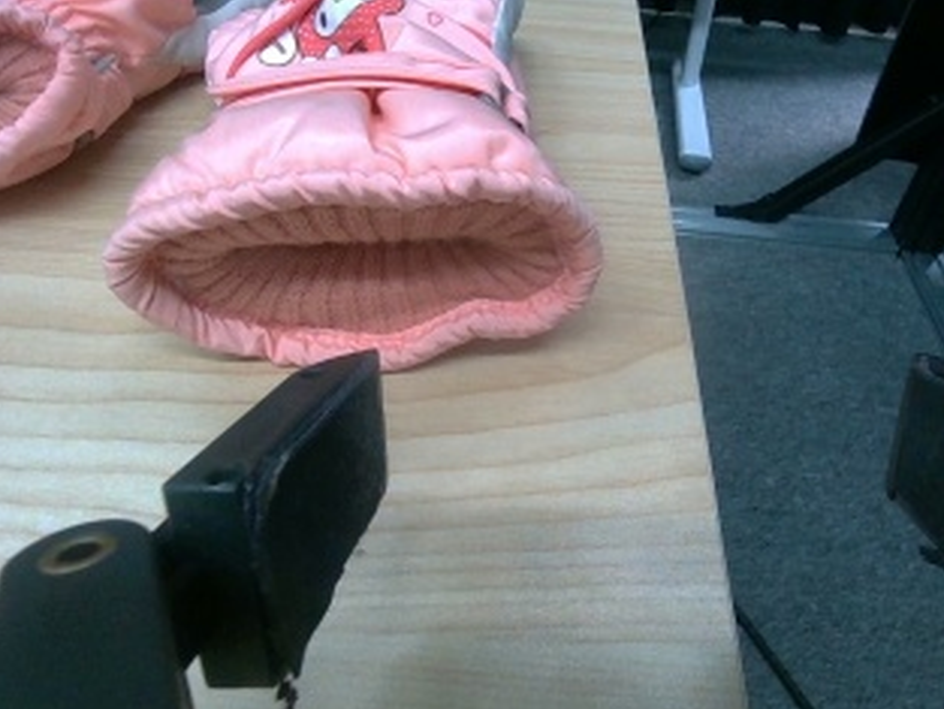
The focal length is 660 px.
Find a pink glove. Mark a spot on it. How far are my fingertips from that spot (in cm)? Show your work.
Where the fingertips would meet: pixel (623, 396), depth ≈ 11.2 cm
Pink glove: pixel (363, 218), depth ≈ 12.5 cm
Forward = object depth - fingertip depth = 12.5 - 11.2 = 1.3 cm
Right of the fingertips ≈ -4.9 cm
Down from the fingertips ≈ -3.3 cm
Total distance = √(forward² + right² + down²) = √(1.3² + (-4.9)² + (-3.3)²) = 6.0 cm
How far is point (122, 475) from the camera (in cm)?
13.1
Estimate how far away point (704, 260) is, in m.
1.146
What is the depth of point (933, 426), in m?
0.084
